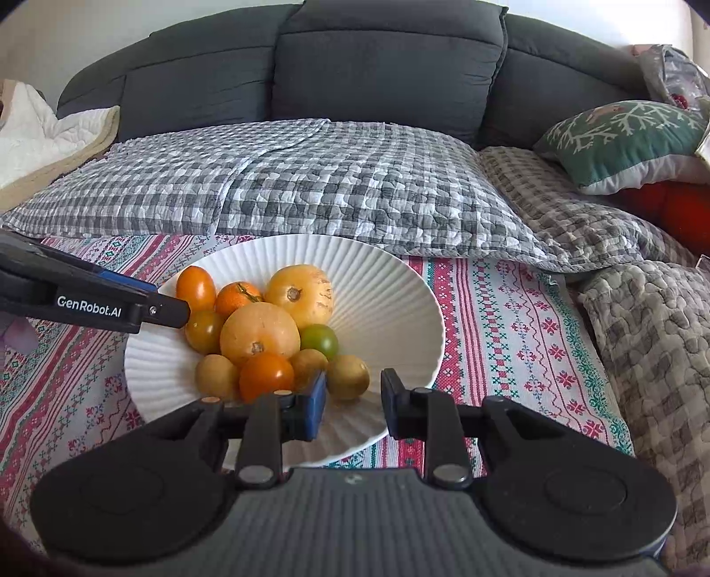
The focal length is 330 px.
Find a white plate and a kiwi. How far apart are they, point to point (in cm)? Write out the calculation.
White plate: pixel (399, 284), depth ≈ 24.4 cm
Kiwi: pixel (349, 377), depth ≈ 14.3 cm
Difference in the image plane ≈ 5.9 cm
Depth difference = 24.4 - 14.3 = 10.1 cm
Total distance = sqrt(difference in the image plane^2 + depth difference^2) = sqrt(5.9^2 + 10.1^2) = 11.7 cm
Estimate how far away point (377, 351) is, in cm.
21.2
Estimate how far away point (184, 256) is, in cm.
33.4
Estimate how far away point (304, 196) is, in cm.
35.4
